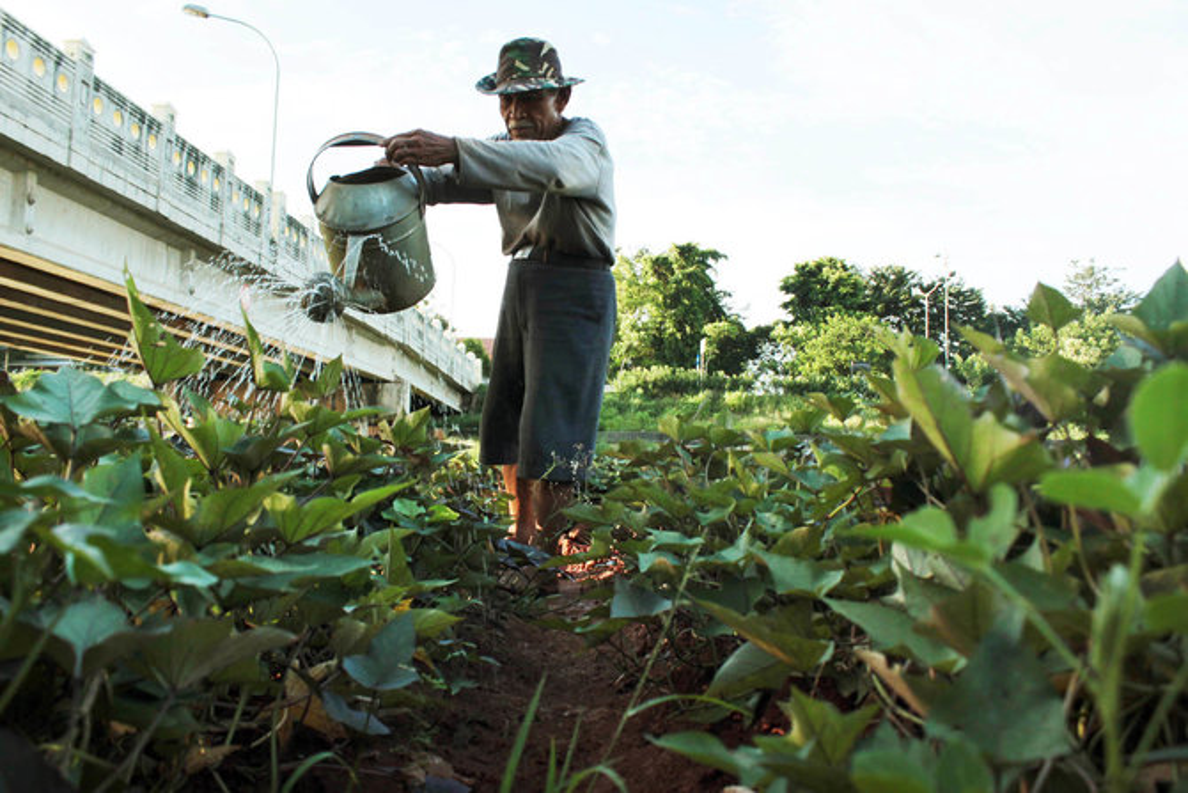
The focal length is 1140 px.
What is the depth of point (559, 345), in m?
3.774
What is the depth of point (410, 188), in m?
3.517
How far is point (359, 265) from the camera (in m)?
3.439
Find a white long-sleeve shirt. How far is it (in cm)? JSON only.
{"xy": [538, 188], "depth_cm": 345.4}
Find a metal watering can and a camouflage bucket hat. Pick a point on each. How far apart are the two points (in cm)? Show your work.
Metal watering can: at (369, 238), depth: about 340.1 cm
Camouflage bucket hat: at (525, 70), depth: about 370.9 cm
Difference across the image: about 74.3 cm
Depth difference = 370.9 - 340.1 = 30.8 cm
Straight-line distance = sqrt(difference across the image^2 + depth difference^2) = sqrt(74.3^2 + 30.8^2) = 80.4 cm
